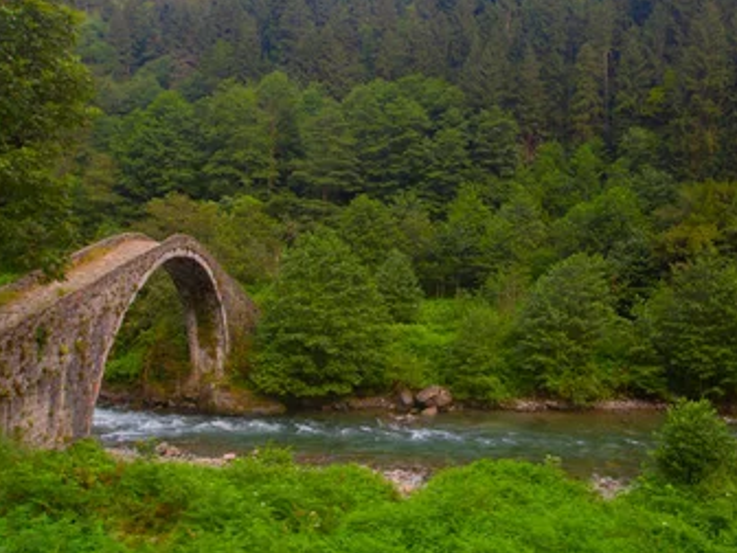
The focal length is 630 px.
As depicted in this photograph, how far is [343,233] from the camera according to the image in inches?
1514

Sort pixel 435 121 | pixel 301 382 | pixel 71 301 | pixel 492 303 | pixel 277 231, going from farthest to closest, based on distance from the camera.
pixel 435 121, pixel 277 231, pixel 492 303, pixel 301 382, pixel 71 301

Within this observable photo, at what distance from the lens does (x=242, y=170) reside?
50.9 m

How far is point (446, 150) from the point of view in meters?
48.8

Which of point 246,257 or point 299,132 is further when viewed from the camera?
point 299,132

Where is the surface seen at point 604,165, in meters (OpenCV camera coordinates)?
(18.25, -8.58, 46.44)

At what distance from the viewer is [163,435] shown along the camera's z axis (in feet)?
70.9

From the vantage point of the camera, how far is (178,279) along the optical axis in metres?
26.3

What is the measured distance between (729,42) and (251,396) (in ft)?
143

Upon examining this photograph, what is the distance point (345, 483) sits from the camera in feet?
33.6

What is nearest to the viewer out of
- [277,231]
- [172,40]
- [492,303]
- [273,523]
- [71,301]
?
[273,523]

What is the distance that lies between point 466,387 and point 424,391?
174 cm

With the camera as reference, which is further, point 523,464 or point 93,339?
point 93,339

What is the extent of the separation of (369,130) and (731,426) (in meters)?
37.0

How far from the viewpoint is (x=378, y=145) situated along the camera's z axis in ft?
165

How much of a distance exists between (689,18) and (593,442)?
159 feet

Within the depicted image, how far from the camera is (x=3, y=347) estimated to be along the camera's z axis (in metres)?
12.6

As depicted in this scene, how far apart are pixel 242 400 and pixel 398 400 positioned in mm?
6083

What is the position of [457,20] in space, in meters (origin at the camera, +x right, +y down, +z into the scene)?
(9.71, -27.62, 66.79)

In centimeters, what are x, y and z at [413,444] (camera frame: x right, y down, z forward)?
(150, 524, 2002)

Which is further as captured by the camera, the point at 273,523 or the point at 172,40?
the point at 172,40

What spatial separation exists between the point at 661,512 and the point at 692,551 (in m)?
1.39

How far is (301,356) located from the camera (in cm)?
2569
